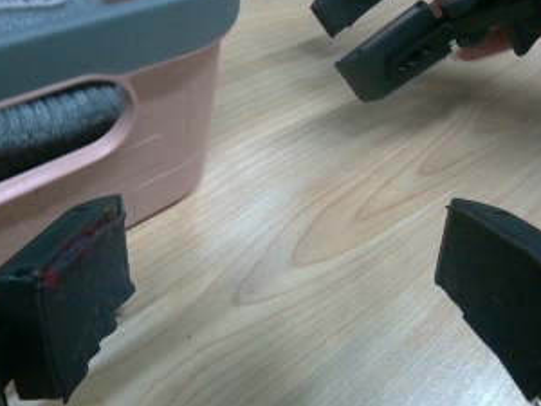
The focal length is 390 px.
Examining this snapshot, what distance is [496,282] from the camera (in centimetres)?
7.9

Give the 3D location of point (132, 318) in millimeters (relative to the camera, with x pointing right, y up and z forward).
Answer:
(-48, -40, 132)

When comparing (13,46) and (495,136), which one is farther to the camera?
(495,136)

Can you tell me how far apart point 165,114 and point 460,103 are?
7.78 inches

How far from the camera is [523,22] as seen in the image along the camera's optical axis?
154 mm

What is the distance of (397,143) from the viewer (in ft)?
0.696

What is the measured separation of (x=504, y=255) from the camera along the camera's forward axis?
0.253 feet

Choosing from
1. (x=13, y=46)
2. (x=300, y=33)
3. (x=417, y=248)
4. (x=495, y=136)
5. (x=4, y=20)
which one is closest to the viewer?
(x=13, y=46)

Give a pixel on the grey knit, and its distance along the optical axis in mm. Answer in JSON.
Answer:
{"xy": [18, 132], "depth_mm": 101}

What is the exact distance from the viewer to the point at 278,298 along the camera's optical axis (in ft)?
0.477

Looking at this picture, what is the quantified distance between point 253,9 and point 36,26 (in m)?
0.239

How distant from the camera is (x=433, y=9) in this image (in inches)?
6.02

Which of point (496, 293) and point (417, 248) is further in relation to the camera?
point (417, 248)

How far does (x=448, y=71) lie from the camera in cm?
26.9

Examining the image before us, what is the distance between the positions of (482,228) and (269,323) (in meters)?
0.081

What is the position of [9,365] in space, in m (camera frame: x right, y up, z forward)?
(-0.043, -0.027, 0.061)

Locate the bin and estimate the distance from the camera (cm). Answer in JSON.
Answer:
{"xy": [163, 152], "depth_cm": 13.2}

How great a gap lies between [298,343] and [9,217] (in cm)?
9.8

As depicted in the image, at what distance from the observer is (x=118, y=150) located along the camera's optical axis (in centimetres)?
11.6
